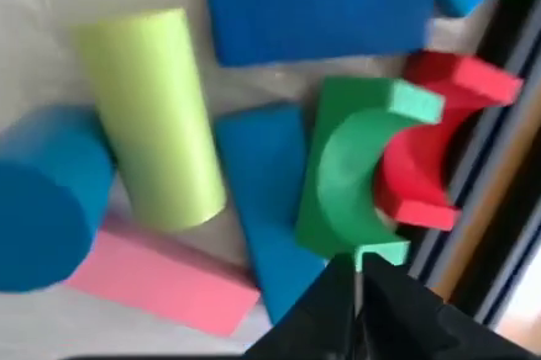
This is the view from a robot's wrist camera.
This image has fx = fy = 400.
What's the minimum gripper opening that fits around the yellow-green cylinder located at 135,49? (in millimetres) Looks like 27 millimetres.
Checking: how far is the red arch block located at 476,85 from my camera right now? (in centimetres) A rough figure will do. Estimated at 14 centimetres.
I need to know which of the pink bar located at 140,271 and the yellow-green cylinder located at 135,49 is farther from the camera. The pink bar sits farther back.
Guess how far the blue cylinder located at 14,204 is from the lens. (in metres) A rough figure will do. About 0.08 metres from the camera.
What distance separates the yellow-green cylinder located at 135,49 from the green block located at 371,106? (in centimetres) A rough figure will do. The distance is about 7 centimetres.
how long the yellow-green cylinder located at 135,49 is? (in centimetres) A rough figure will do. I make the yellow-green cylinder located at 135,49 about 6 centimetres.
